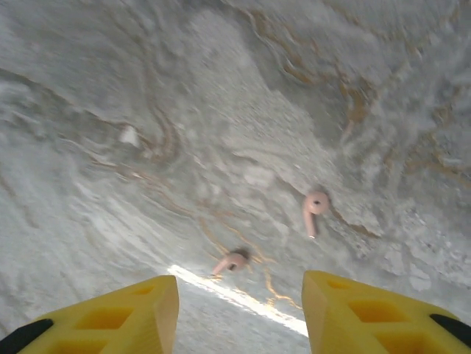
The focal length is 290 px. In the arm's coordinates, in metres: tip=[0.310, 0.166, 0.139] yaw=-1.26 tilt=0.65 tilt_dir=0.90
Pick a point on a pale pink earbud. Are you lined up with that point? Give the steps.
Pale pink earbud: pixel (316, 204)
Going straight down, the gripper lands at: (305, 238)
Offset right in the image ≈ 0.011 m
Offset up in the image ≈ 0.024 m
Image right, in the arm's axes = (cos(yaw), sin(yaw)) = (cos(-1.26), sin(-1.26)) = (0.306, -0.952)
Image up, in the arm's axes = (-sin(yaw), cos(yaw)) = (0.952, 0.306)
Move = offset right × image right + offset up × image up = 0.011 × (0.306, -0.952) + 0.024 × (0.952, 0.306) = (0.026, -0.003) m
New position = tip + move = (0.310, 0.166) + (0.026, -0.003) = (0.336, 0.163) m
Distance to move = √(0.026² + (-0.003)²) = 0.026 m
Lined up (within 0.02 m)? 0.026 ≥ 0.02, so no
